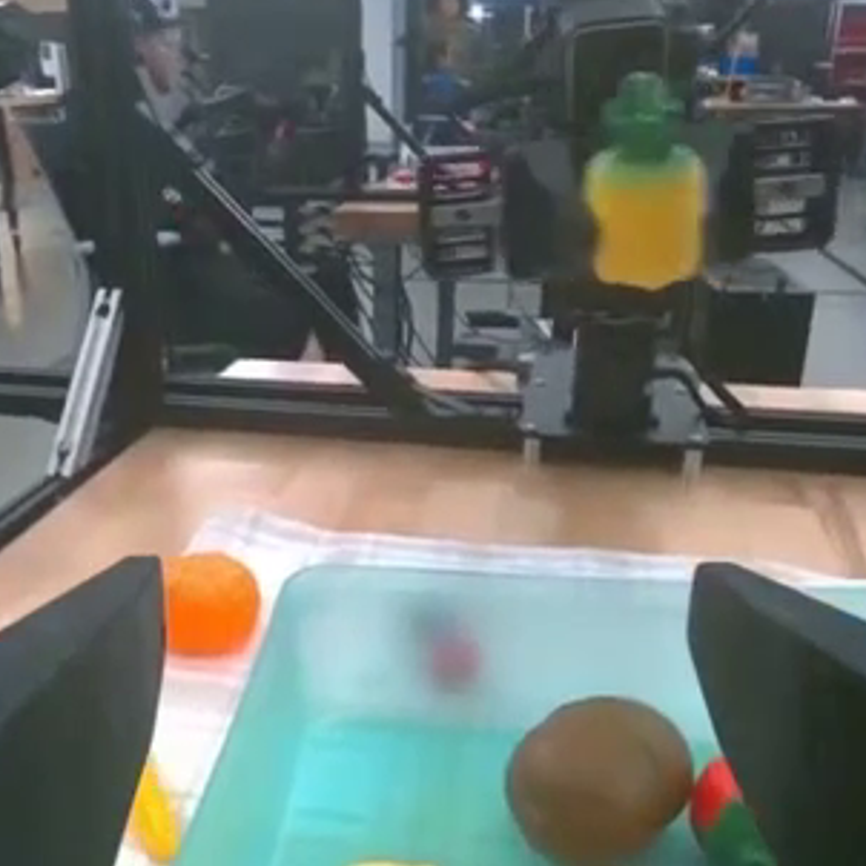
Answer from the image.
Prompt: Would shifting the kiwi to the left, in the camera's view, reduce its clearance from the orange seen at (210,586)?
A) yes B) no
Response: A) yes

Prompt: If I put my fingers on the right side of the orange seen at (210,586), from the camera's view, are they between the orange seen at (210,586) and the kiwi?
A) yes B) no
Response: A) yes

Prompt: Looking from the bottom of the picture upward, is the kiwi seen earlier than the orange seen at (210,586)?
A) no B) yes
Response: B) yes

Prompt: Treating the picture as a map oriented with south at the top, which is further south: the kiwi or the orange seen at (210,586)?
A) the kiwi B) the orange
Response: B) the orange

